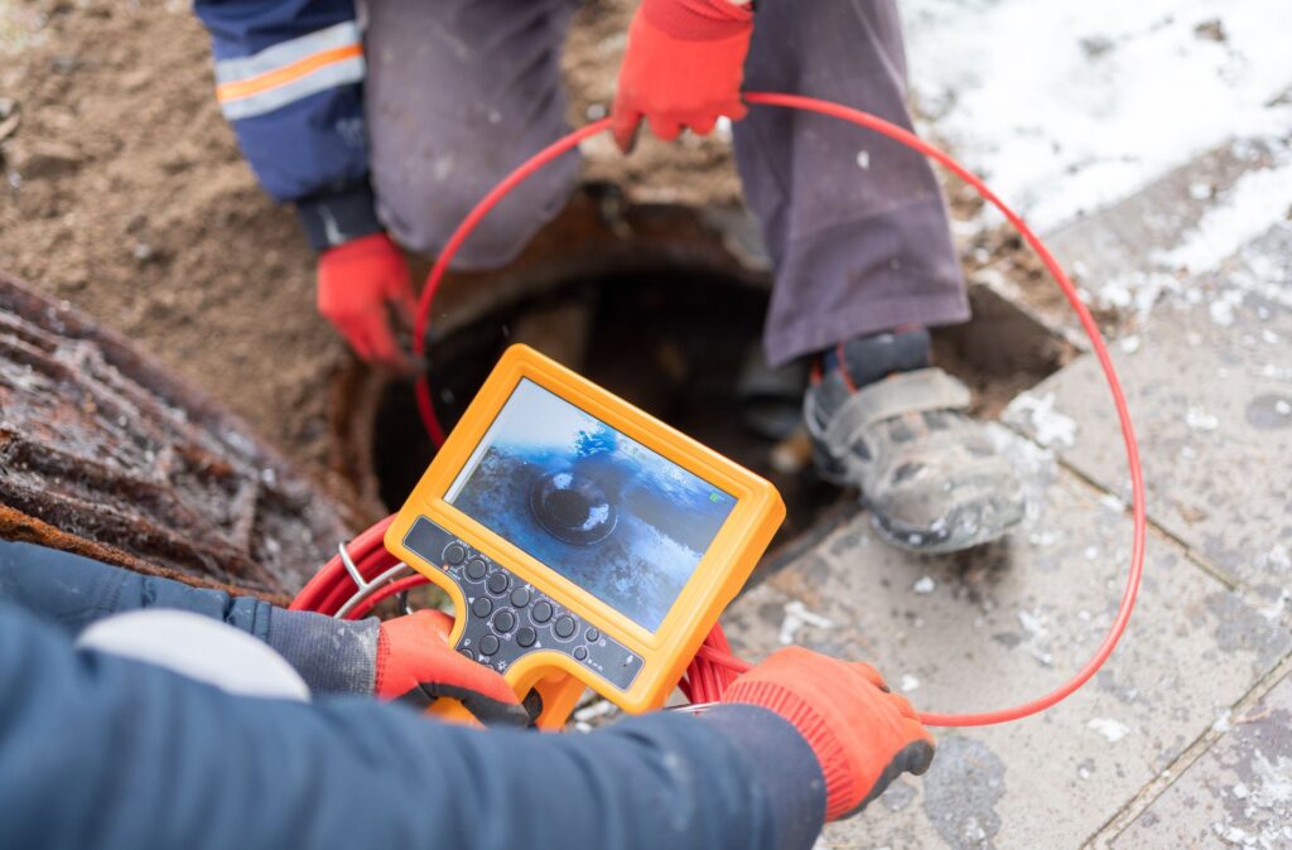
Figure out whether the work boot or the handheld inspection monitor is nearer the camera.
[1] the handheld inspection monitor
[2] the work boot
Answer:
[1]
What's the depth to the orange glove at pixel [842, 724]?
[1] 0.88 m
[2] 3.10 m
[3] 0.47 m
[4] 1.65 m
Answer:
[1]
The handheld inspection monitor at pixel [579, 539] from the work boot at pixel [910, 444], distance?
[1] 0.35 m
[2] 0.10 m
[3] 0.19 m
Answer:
[1]
